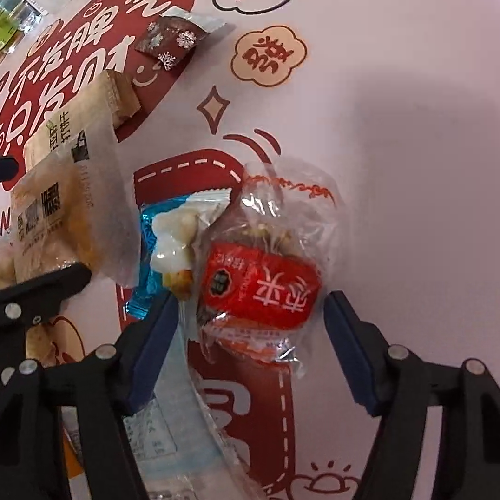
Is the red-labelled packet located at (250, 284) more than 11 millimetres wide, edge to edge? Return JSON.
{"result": true}

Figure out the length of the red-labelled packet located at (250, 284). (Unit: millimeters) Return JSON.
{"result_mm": 46}

